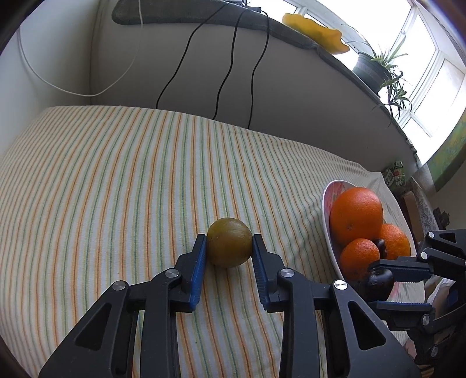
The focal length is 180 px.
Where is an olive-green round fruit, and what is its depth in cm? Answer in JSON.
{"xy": [229, 242], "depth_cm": 10.8}
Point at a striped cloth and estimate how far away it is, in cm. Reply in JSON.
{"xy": [116, 189], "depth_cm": 12.8}
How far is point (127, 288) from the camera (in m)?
0.064
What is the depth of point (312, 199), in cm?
20.7
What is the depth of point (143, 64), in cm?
25.8
